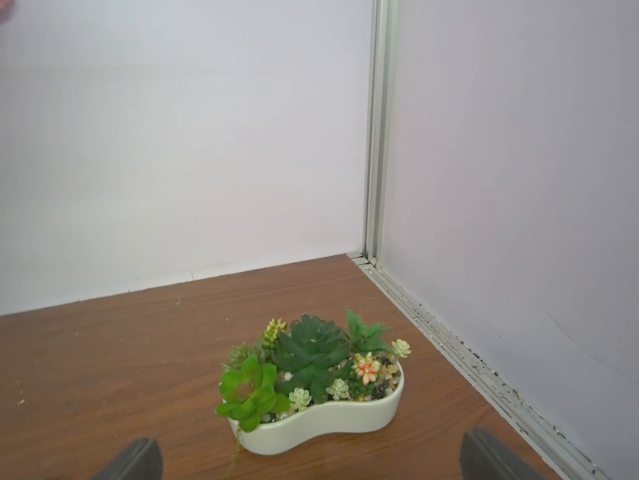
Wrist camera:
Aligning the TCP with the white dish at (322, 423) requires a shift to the right.
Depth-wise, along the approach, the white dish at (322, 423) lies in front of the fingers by 0.118 m.
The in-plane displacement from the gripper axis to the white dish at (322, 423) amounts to 0.023 m to the right and 0.133 m down.
